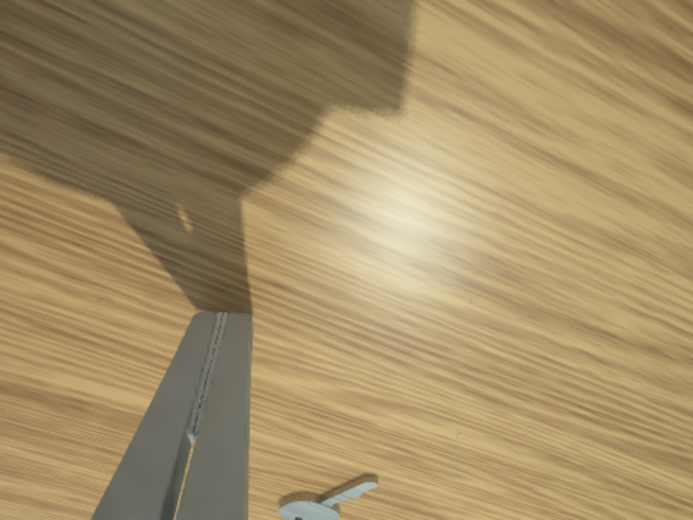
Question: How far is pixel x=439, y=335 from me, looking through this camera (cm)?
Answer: 14.0

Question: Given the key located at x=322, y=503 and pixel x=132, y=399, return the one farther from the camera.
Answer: key located at x=322, y=503

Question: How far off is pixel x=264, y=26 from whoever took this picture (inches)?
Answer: 3.4

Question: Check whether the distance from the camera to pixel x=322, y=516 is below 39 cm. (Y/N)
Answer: Y

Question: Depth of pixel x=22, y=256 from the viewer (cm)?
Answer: 12.9

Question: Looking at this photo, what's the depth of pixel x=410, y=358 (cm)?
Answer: 14.8

